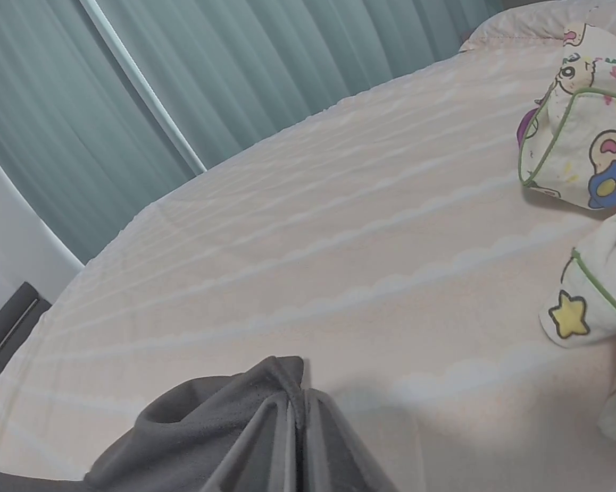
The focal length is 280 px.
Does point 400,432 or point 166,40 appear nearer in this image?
point 400,432

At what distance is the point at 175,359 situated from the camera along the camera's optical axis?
231 mm

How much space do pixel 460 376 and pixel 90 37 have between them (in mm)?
1861

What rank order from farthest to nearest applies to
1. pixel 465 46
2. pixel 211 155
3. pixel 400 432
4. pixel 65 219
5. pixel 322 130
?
pixel 65 219 > pixel 211 155 > pixel 465 46 > pixel 322 130 > pixel 400 432

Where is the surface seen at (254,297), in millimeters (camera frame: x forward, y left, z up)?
(253, 50, -48)

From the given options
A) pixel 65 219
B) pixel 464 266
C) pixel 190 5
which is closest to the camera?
pixel 464 266

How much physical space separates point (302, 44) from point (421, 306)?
4.220ft

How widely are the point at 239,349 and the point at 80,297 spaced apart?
0.68 m

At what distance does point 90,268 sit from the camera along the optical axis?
2.737ft

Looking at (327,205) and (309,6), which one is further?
(309,6)

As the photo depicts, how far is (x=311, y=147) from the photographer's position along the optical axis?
57.3 cm

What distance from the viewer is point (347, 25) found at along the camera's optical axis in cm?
100.1

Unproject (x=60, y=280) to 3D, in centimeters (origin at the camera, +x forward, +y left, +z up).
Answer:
(175.6, 203.2, -27.5)

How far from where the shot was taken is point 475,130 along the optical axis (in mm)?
303

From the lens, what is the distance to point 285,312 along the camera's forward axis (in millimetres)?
217

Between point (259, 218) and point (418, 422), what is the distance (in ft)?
1.09

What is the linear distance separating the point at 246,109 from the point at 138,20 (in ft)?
2.34

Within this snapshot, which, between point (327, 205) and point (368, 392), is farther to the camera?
point (327, 205)

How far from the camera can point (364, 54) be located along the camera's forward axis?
3.519 ft

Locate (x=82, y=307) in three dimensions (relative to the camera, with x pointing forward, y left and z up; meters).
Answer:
(0.511, 0.520, -0.142)

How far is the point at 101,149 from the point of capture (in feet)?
4.44

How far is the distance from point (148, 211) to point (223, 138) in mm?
548

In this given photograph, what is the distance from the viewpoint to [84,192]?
1.53 metres
